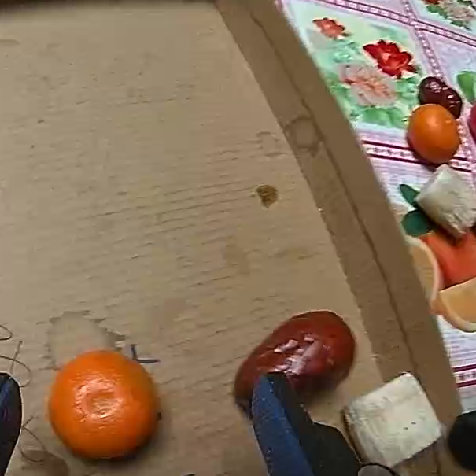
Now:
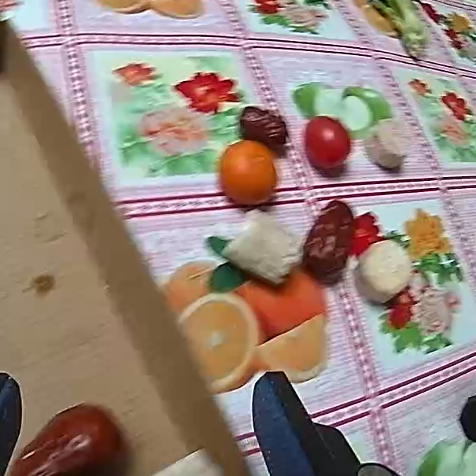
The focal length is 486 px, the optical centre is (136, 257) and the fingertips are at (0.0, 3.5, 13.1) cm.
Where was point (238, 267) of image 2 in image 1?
[427, 215]
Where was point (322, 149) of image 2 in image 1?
out of view
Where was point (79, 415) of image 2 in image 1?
[318, 320]
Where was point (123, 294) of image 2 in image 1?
[339, 218]
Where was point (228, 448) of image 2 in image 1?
[442, 373]
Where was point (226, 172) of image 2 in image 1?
[417, 129]
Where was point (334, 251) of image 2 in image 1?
out of view
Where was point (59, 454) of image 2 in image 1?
[300, 355]
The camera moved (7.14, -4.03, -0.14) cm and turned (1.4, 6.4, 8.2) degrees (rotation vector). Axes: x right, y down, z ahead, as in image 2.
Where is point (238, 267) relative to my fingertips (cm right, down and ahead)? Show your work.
In image 1: (427, 215)
Lens distortion: too large to triangulate
Depth by eye ≈ 24.3 cm
Right of the camera = (x - centre x) × depth / focal length = (238 - 136) × 24.3 / 486 = 5.1 cm
Down from the camera = (y - centre y) × depth / focal length = (267 - 257) × 24.3 / 486 = 0.5 cm
From the fingertips = (right, down, depth) - fingertips = (5.1, 0.5, 24.3) - (0.0, 3.5, 13.1) = (5.1, -3.0, 11.2) cm
If I closed now, would that point be between the fingertips? no
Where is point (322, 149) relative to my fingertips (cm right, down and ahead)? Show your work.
In image 1: out of view, so can't triangulate
Depth by eye ≈ 26.4 cm
Right of the camera ≈ 10.8 cm
Down from the camera ≈ -6.3 cm
From the fingertips = (right, down, depth) - fingertips = (10.8, -6.3, 26.4) - (0.0, 3.5, 13.1) = (10.8, -9.8, 13.3) cm
If I closed now, would that point be between the fingertips? no
